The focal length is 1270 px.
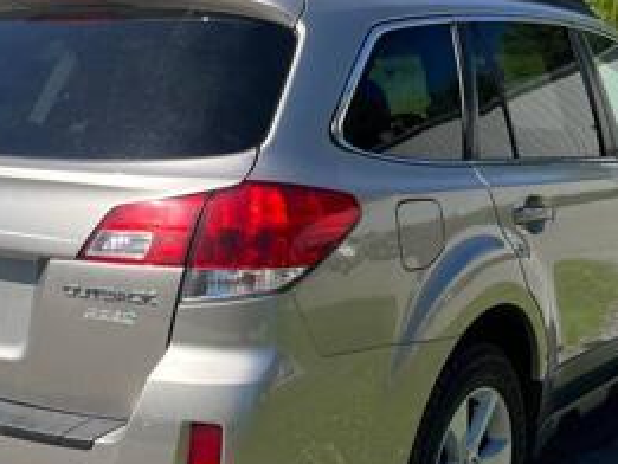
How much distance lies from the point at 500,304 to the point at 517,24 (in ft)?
3.71

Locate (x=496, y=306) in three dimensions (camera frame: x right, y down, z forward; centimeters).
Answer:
(55, 22, 373)

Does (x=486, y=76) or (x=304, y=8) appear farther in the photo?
(x=486, y=76)

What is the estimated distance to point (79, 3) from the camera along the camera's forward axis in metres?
3.53

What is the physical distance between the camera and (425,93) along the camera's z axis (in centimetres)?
375

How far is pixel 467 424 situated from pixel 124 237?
1.32m

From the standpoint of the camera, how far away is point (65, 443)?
9.93ft

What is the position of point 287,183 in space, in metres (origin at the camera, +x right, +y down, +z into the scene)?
(-0.05, -0.11, 3.05)

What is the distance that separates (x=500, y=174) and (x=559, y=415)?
96cm

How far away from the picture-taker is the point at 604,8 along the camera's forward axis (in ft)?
123

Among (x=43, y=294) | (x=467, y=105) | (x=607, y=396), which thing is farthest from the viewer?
(x=607, y=396)

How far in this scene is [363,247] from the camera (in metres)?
3.19

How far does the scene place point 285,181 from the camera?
3.05 metres

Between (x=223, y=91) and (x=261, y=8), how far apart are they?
0.28 meters

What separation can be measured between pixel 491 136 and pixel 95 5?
1287mm

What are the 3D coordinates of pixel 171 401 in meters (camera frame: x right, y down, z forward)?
(-0.32, 0.39, 2.91)

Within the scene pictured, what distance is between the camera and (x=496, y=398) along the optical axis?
12.7ft

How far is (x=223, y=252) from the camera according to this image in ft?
9.65

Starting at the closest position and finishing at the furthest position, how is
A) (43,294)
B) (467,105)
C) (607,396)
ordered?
1. (43,294)
2. (467,105)
3. (607,396)

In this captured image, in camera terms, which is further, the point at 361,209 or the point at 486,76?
the point at 486,76

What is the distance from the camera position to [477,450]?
3836mm

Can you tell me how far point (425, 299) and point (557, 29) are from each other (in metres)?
1.69

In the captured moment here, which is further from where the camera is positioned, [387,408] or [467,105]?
[467,105]
